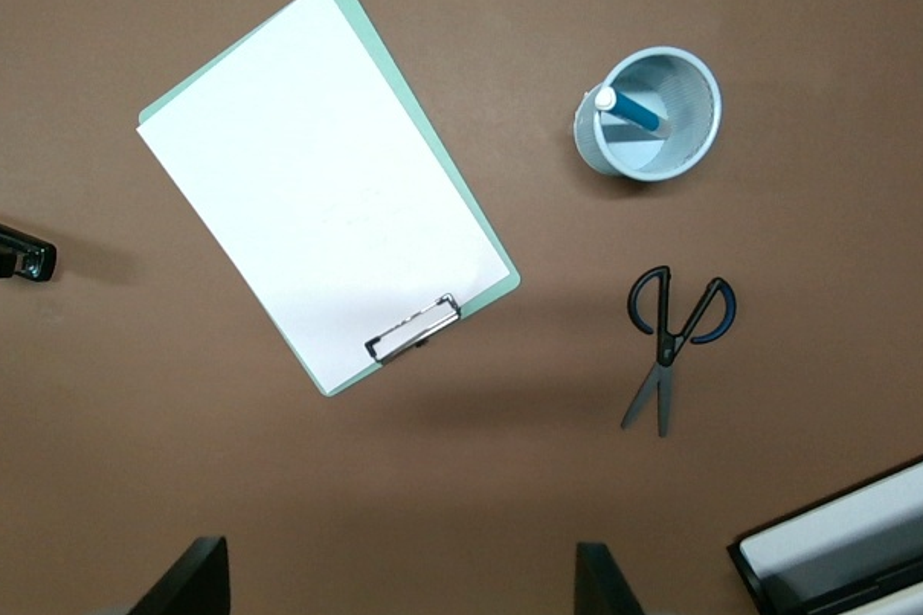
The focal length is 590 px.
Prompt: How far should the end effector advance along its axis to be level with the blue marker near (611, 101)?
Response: ~27.0 cm.

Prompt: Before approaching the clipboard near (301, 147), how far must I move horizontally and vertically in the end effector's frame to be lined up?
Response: Left by 11.5 cm and up by 19.0 cm.

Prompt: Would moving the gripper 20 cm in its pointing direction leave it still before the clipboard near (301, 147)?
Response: Yes.

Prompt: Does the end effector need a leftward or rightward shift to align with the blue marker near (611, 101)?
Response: Right.

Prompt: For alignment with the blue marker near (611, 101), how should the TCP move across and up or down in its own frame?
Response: Right by 12.9 cm and up by 19.7 cm.

